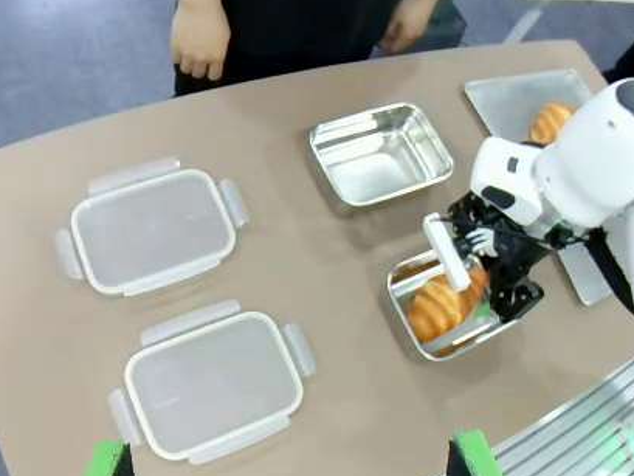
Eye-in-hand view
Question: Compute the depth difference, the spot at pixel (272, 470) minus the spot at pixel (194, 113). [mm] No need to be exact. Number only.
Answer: -162

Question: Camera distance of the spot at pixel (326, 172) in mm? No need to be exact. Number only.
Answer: 704

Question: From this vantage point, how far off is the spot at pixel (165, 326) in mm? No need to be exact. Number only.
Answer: 625

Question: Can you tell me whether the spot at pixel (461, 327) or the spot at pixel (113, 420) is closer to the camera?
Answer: spot at pixel (113, 420)

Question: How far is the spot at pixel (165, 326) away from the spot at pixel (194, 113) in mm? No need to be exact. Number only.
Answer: 301

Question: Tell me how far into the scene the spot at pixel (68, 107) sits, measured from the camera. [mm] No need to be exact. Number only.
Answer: 1681

